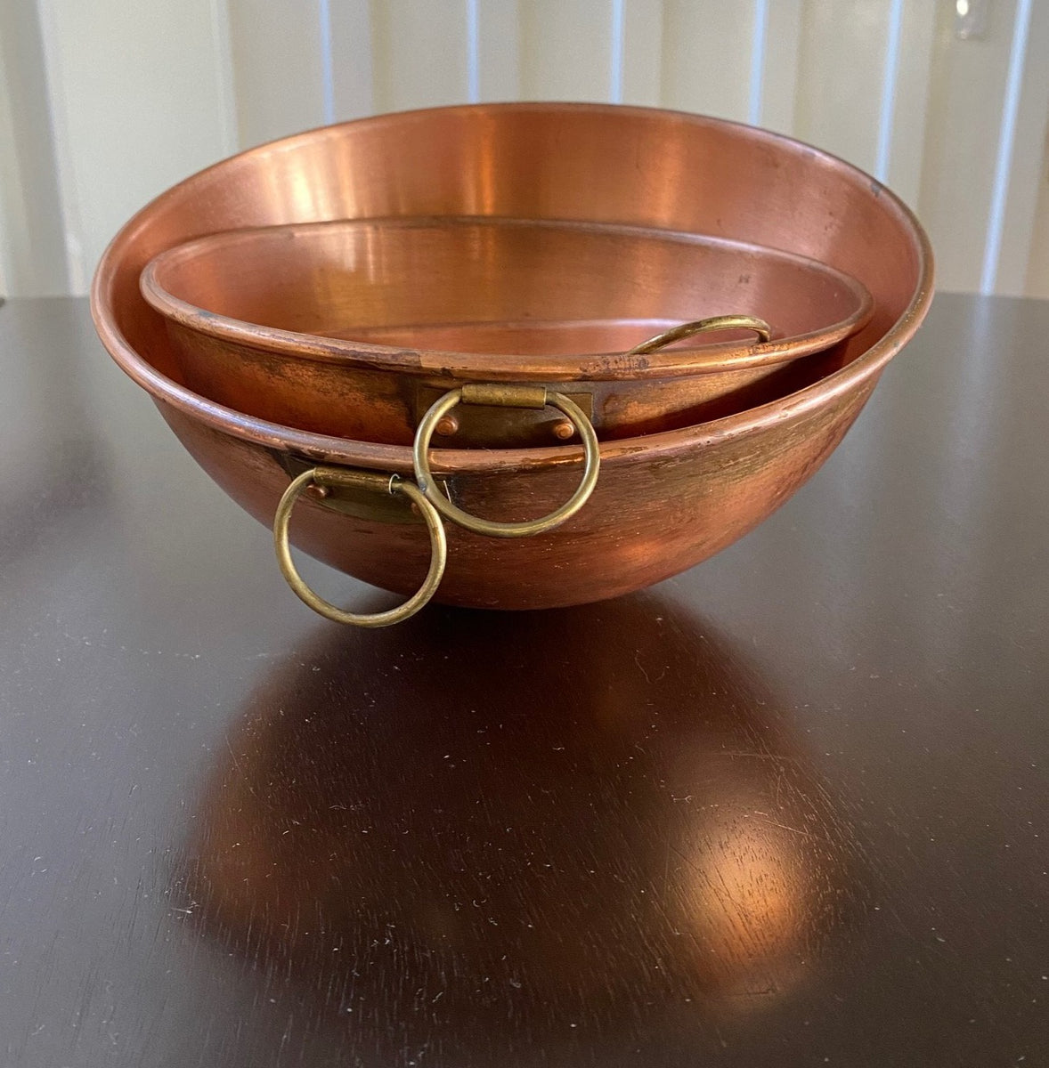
Prompt: In three-dimensional space, how far apart are the brass loop handle at pixel (507, 400) and the spot at pixel (766, 810)? Use a full sentence.
Response: From the brass loop handle at pixel (507, 400) to the spot at pixel (766, 810) it is 11.8 centimetres.

Prompt: the depth at the brass loop handle at pixel (507, 400)? Use a full sentence.
Response: The scene depth at the brass loop handle at pixel (507, 400) is 39.9 centimetres.

Prompt: Tell me if the spot at pixel (766, 810) is beyond 20 centimetres from the camera. (yes/no)
Response: yes

Prompt: Say the depth of the spot at pixel (991, 743). Use a full sentence.
Response: From the look of it, the spot at pixel (991, 743) is 44.6 centimetres from the camera.

Prompt: From where this photo was taken, how far away is the spot at pixel (489, 911)? Use a full sentence.
Response: The z-distance from the camera to the spot at pixel (489, 911) is 39.0 centimetres.

Prompt: How far does the camera sit from the spot at pixel (377, 505)? Use a full sentence.
Response: Measured from the camera, the spot at pixel (377, 505) is 41.5 centimetres away.

